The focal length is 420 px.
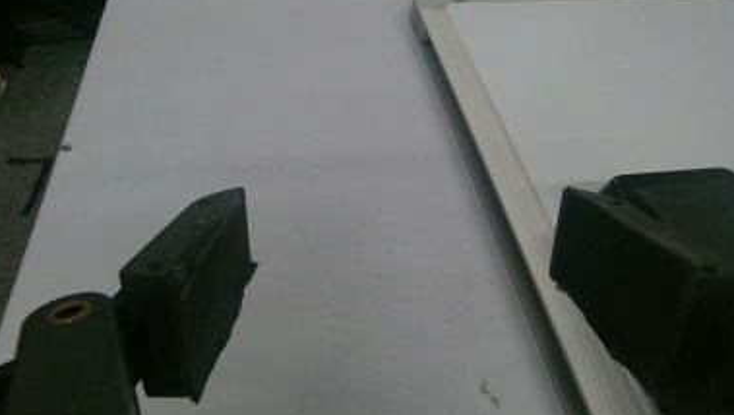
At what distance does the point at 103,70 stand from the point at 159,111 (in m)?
0.042

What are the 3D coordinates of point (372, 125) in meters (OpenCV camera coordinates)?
(0.003, -0.038, 0.196)

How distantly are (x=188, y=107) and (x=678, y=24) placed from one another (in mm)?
283

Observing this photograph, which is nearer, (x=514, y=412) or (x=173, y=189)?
(x=514, y=412)

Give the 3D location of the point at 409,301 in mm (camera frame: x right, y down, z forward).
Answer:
(15, 33, 150)

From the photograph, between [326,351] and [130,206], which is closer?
[326,351]

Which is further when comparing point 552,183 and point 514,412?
point 552,183

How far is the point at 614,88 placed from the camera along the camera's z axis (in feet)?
0.716

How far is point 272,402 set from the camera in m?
0.127

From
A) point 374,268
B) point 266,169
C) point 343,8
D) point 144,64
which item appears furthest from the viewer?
point 343,8

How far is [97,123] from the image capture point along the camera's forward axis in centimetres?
18.1

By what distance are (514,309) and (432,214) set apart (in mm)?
47

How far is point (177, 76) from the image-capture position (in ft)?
0.661

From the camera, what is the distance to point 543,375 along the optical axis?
0.139 meters

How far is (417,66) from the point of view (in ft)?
0.728

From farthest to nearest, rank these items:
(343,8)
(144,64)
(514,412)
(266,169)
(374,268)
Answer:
(343,8), (144,64), (266,169), (374,268), (514,412)

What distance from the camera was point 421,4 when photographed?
9.19 inches

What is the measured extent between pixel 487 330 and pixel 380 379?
0.135ft

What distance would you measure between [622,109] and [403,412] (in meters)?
0.180

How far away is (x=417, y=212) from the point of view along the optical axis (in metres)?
0.171

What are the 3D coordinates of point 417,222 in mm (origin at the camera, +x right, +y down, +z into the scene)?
(20, 6, 169)

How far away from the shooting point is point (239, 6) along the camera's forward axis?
23.7cm

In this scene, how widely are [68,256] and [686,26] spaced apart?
34.0cm
